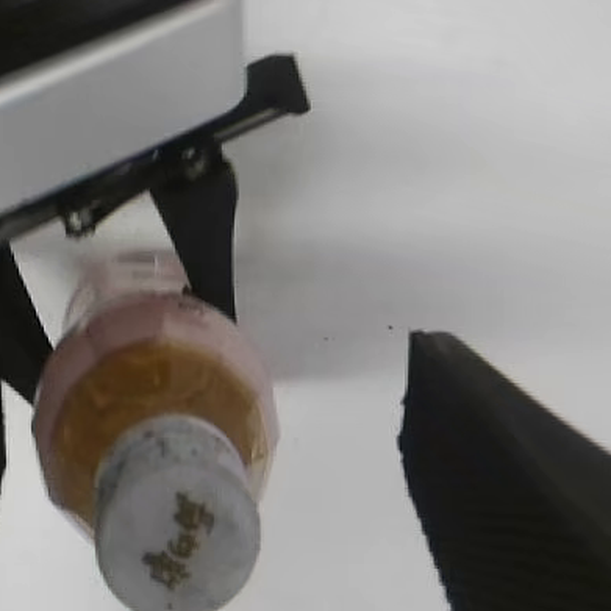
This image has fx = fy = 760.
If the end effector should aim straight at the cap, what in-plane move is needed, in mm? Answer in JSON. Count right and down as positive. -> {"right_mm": -6, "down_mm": 30}
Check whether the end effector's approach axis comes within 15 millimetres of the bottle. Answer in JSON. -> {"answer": false}
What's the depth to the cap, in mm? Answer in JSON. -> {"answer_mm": 133}
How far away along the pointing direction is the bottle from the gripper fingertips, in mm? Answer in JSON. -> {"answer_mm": 42}
